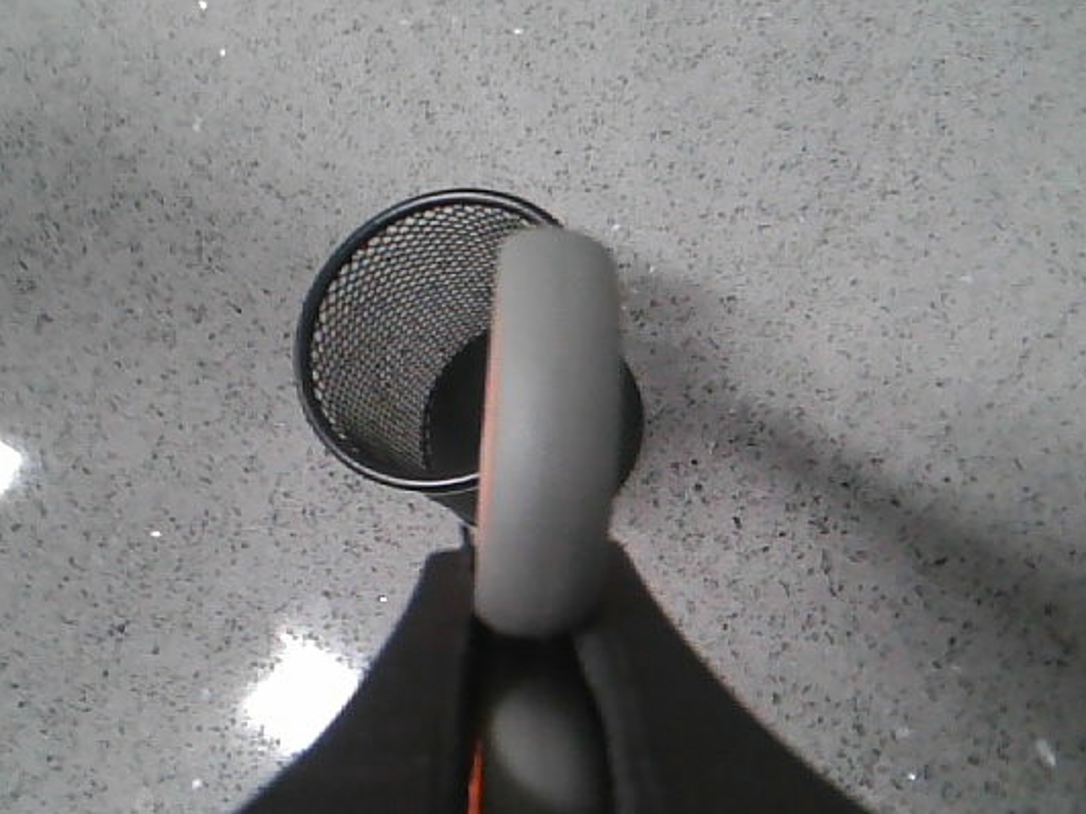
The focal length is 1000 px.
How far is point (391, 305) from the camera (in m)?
0.324
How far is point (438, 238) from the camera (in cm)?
30.9
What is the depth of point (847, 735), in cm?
30.4
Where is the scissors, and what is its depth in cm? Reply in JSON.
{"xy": [547, 446], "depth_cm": 8.4}
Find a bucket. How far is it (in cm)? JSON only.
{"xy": [461, 342], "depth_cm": 37.2}
